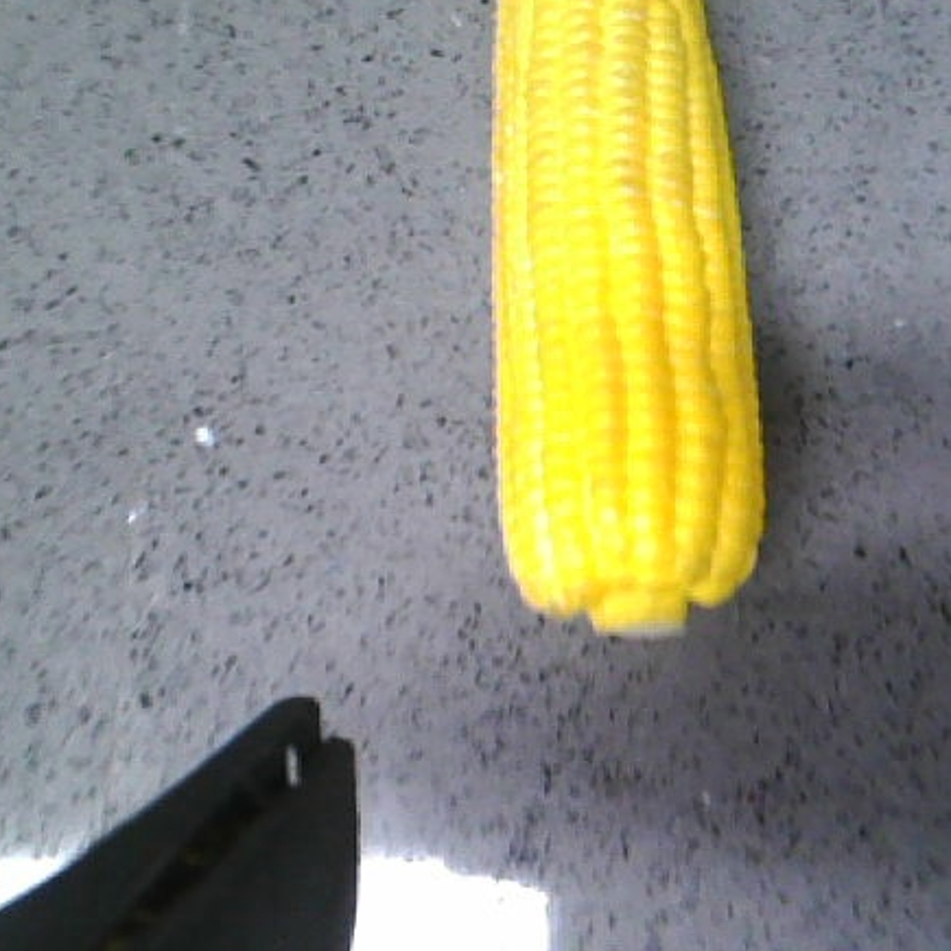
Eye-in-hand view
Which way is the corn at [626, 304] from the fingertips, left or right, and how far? 0.2 inches to the left
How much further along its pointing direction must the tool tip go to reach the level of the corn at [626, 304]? about 3.8 inches
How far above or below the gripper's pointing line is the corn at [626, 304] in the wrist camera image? 1.2 inches up
